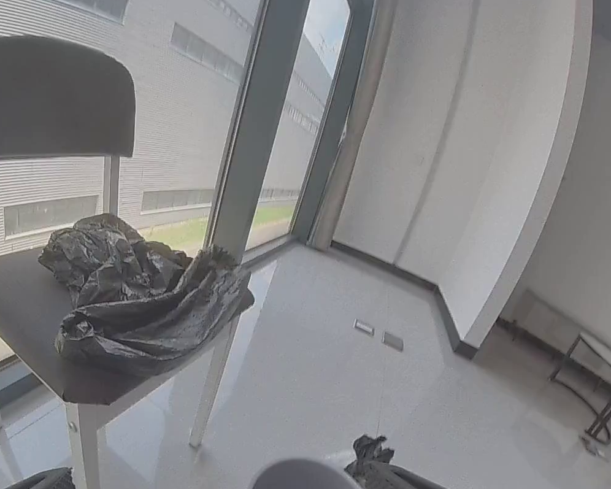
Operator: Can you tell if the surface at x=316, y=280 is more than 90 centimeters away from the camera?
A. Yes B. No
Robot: A
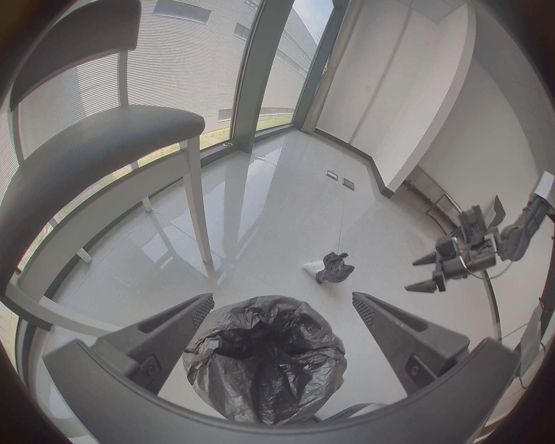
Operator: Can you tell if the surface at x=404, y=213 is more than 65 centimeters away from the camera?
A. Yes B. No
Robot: A
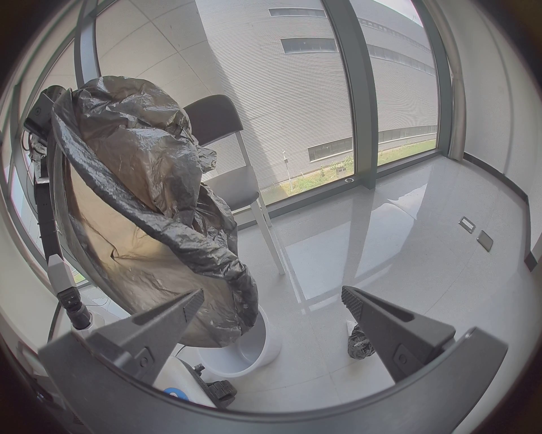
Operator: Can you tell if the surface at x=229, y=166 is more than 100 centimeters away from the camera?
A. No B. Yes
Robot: A
